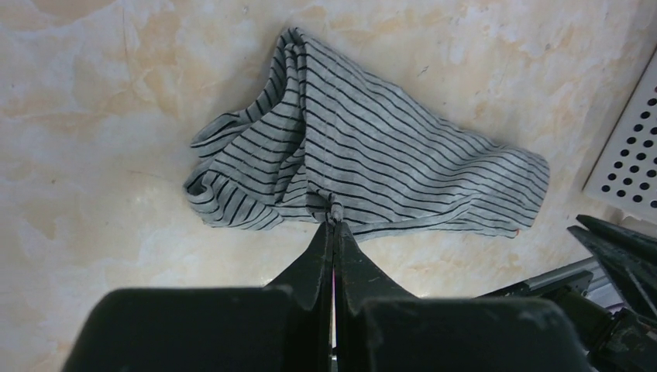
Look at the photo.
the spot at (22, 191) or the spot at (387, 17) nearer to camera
spot at (22, 191)
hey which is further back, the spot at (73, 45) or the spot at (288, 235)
spot at (288, 235)
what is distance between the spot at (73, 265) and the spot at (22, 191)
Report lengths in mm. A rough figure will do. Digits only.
42
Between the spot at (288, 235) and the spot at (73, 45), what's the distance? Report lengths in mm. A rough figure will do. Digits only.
144
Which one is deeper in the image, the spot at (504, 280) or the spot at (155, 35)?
spot at (504, 280)
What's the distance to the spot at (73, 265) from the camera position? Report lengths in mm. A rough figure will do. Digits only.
161
